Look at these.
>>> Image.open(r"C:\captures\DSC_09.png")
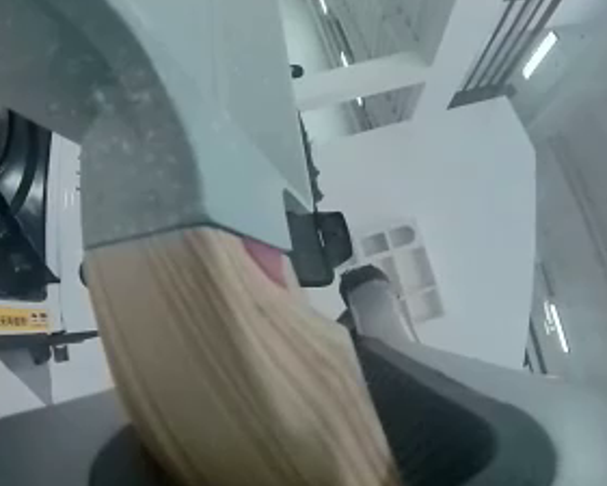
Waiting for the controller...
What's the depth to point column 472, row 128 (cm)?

Around 327 centimeters.

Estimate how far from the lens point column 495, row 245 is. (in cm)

Around 313 centimeters.

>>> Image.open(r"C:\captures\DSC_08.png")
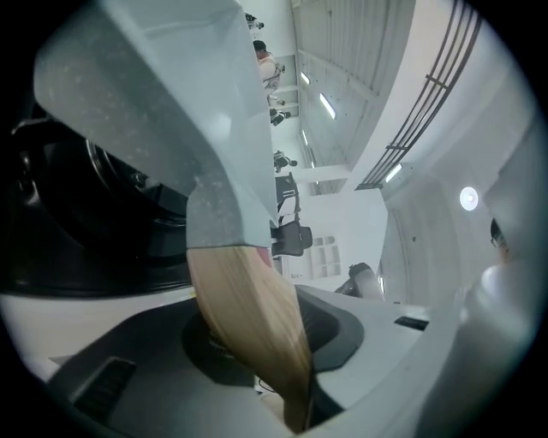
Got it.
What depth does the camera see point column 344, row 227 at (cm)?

Around 302 centimeters.

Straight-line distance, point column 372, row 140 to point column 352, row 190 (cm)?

Around 183 centimeters.

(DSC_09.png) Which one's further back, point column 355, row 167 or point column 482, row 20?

Point column 355, row 167.

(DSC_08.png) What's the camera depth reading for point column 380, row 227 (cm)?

Around 291 centimeters.

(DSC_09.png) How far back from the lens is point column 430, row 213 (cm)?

Around 319 centimeters.

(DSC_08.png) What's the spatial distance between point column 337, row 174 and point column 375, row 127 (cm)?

Around 139 centimeters.

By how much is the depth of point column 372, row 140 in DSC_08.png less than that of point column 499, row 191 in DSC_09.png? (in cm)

150 centimeters.

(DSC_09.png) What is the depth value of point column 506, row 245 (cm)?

Around 313 centimeters.

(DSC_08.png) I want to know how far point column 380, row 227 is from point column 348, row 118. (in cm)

Around 291 centimeters.

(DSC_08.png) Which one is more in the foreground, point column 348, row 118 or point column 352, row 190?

Point column 348, row 118.

